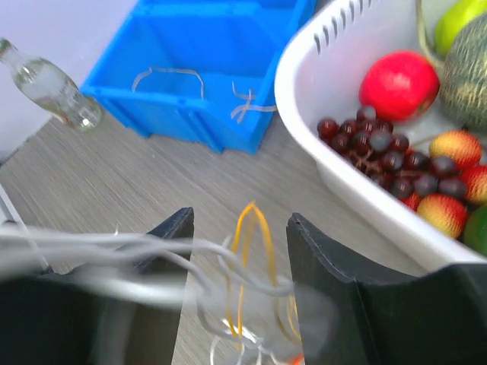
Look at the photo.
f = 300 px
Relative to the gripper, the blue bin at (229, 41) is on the left.
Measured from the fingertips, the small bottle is 43.5 centimeters away.
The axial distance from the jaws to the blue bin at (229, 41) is 32.8 centimeters.
